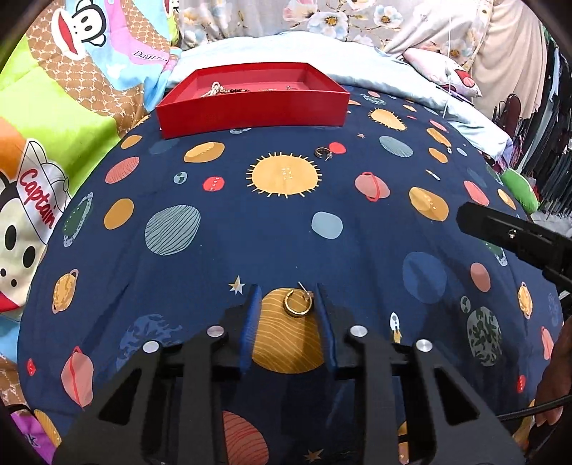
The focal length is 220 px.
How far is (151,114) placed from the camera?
307mm

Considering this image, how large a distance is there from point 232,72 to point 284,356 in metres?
0.48

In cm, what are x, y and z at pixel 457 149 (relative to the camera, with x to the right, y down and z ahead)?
(30.5, -14.8, 28.3)

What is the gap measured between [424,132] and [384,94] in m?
0.20

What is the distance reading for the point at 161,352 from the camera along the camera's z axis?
0.06m

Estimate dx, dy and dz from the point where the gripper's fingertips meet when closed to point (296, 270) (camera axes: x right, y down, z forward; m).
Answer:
(0.007, -0.011, 0.008)

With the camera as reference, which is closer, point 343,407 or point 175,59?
point 343,407

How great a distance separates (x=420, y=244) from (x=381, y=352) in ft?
0.41

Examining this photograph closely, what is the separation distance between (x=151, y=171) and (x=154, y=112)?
0.724ft

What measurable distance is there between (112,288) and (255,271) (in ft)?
0.35

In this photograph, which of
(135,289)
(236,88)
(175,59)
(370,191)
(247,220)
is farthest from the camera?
(175,59)

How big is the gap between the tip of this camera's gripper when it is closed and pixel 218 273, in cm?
4.4

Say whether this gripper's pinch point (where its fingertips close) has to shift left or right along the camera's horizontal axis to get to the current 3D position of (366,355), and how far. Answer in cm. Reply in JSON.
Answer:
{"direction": "right", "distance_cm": 2.7}

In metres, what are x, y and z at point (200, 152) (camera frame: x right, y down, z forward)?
(-0.093, -0.087, 0.215)

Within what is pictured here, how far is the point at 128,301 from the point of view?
4.51 inches

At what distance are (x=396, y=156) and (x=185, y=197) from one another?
0.23 meters

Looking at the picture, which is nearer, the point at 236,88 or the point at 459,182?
the point at 459,182

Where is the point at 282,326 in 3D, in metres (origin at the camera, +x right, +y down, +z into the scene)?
(-0.002, 0.053, 0.116)

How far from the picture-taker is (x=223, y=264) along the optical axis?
5.44 inches

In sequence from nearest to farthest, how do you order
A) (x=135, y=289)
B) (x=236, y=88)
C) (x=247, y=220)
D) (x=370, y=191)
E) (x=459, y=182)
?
(x=135, y=289) < (x=247, y=220) < (x=370, y=191) < (x=459, y=182) < (x=236, y=88)

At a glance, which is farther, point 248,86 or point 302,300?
point 248,86

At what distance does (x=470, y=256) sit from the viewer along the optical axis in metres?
0.15

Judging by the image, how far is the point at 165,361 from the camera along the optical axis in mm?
62

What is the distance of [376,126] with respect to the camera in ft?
0.92

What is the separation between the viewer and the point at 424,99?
41.9 centimetres

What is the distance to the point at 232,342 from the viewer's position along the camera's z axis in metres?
0.07

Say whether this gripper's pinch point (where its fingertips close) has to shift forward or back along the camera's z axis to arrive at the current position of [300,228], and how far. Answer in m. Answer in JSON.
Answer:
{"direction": "forward", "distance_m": 0.028}
